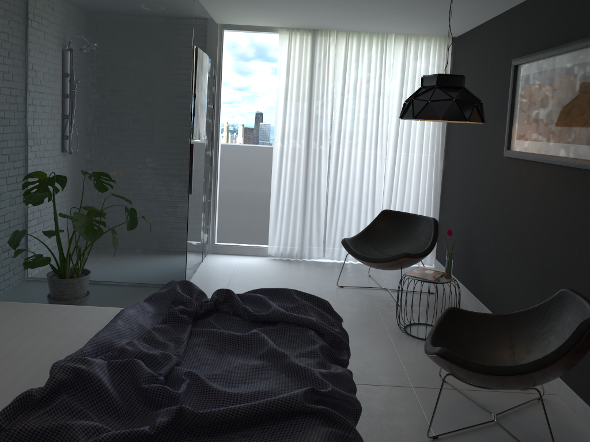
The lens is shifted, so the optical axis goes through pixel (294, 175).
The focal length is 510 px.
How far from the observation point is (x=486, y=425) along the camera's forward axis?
8.63 feet

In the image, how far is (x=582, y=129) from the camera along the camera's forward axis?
2.87 meters

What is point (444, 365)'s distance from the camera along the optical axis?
8.01ft

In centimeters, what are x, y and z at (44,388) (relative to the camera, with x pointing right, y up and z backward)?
(-76, -65, -154)

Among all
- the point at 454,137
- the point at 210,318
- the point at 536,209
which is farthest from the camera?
the point at 454,137

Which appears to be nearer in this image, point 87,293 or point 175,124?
point 87,293

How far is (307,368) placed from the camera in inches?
75.2

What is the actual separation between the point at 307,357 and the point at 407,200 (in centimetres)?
370

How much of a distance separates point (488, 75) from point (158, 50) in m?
2.80

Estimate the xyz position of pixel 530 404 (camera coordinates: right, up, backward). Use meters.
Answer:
(1.32, -1.29, -2.85)

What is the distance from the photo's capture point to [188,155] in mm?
4359

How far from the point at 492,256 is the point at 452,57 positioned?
2.32 meters

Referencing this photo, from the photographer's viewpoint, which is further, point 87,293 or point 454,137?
point 454,137

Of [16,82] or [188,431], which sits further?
[16,82]

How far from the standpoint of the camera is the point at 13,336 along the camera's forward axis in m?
2.37

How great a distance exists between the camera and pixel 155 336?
7.21ft

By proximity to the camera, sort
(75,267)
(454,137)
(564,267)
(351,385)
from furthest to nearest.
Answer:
(454,137) > (75,267) > (564,267) > (351,385)

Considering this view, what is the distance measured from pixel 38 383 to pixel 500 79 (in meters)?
3.73

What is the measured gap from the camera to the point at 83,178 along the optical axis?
14.4 feet

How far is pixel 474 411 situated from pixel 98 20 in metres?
3.96

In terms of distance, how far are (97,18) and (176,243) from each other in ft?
6.59

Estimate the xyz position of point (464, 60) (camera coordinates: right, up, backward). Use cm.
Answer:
(166, 113, -499)

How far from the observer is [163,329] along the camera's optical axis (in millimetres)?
2260
